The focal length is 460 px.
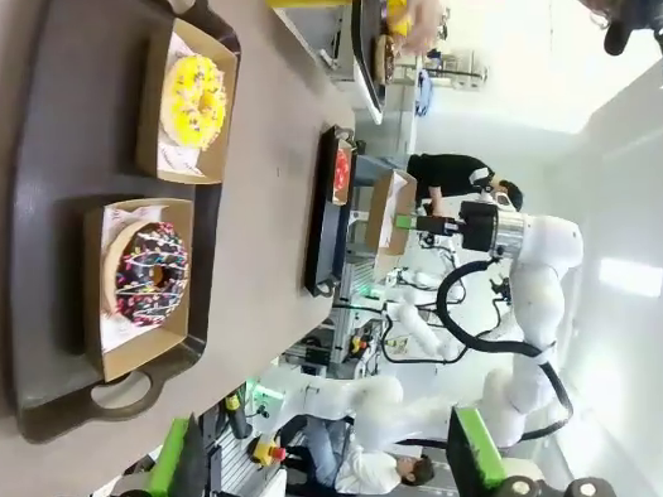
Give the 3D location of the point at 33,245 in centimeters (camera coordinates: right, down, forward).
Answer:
(-21.3, -0.5, 28.0)

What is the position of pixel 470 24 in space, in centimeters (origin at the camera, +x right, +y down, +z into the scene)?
(150.4, -244.5, 440.9)

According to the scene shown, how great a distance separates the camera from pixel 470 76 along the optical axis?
15.037 ft

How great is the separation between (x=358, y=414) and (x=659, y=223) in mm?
2774

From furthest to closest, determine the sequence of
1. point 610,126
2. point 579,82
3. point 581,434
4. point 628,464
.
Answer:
point 579,82 > point 610,126 > point 581,434 > point 628,464

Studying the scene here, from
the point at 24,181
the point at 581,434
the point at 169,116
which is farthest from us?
the point at 581,434

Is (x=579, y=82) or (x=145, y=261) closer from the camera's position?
(x=145, y=261)

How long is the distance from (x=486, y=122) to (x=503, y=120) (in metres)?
0.187

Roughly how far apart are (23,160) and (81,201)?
69 millimetres

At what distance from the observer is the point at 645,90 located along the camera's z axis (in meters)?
3.025

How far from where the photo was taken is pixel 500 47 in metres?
4.374

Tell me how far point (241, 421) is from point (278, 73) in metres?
0.782

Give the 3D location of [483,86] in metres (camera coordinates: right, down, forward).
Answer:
(1.643, -1.776, 4.585)

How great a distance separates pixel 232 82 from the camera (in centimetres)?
47.3

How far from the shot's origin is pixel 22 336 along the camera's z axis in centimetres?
27.5

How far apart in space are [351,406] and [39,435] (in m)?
0.968

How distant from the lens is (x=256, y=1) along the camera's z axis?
568 millimetres

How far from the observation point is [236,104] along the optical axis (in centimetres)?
57.0

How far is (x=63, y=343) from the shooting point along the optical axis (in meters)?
0.318

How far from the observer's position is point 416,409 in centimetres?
108.6

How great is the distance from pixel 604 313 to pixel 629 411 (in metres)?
1.012

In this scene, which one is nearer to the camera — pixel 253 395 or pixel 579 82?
pixel 253 395

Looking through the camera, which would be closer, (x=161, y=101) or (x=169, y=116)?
(x=161, y=101)
